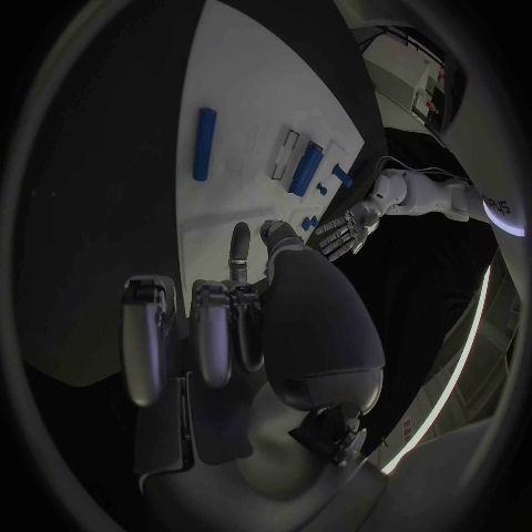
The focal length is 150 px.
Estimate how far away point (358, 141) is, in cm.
26.0
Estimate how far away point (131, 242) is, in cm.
12.9
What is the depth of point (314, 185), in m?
0.265
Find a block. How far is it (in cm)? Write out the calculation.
Pixel: (307, 166)
Edge pixels: (294, 193), (317, 146)
Size in pixels = √((317 - 294)² + (193 - 146)²) = 52 px
Actual size ≈ 6.4 cm
Depth = focal length × actual size / size in pixels = 150 × 6.4 / 52 = 18.5 cm
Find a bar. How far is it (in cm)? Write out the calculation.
Pixel: (204, 145)
Edge pixels: (198, 181), (208, 107)
Size in pixels = √((208 - 198)² + (181 - 107)²) = 75 px
Actual size ≈ 5.2 cm
Depth = focal length × actual size / size in pixels = 150 × 5.2 / 75 = 10.4 cm
